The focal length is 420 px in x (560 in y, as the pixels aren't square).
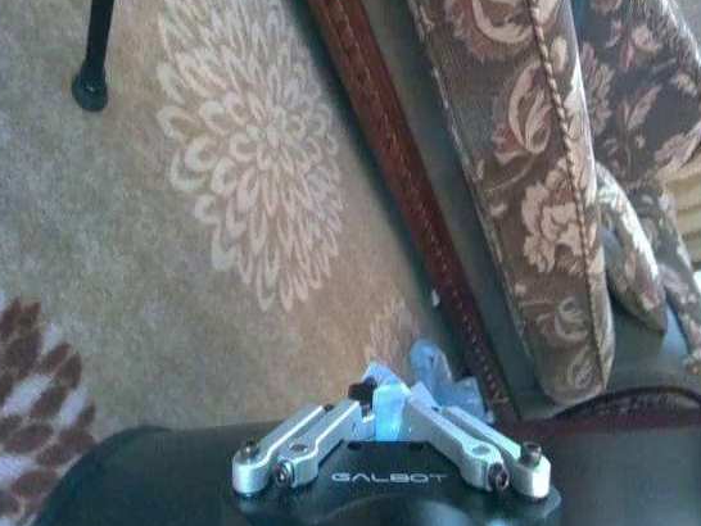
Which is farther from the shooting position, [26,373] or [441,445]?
[26,373]

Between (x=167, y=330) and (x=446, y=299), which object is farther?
(x=446, y=299)

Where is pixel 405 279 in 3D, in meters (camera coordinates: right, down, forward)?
(0.147, 0.032, 1.126)

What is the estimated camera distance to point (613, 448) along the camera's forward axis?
0.650 metres

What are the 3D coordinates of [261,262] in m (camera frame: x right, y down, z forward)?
(-0.139, -0.001, 0.654)

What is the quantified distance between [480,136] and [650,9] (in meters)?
0.924

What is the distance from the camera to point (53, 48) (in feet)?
1.416

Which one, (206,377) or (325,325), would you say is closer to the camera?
(206,377)

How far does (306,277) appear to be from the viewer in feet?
2.464

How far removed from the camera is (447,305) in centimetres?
111.8

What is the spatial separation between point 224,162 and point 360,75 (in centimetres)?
31.3

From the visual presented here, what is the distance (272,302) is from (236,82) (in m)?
0.267

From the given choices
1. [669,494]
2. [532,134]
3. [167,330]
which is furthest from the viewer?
[532,134]

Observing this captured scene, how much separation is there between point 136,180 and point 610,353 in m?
1.131

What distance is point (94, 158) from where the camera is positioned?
453 millimetres

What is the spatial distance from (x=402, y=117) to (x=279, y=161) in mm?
268

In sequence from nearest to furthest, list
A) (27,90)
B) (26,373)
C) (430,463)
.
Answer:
(430,463), (26,373), (27,90)

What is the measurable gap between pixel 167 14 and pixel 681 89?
1542mm

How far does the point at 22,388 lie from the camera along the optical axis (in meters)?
0.368

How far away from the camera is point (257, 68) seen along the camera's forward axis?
27.86 inches

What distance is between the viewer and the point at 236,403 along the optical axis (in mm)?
577

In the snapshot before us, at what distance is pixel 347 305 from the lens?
855mm

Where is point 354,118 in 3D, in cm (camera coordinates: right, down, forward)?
(1.1, -25.9, 99.8)
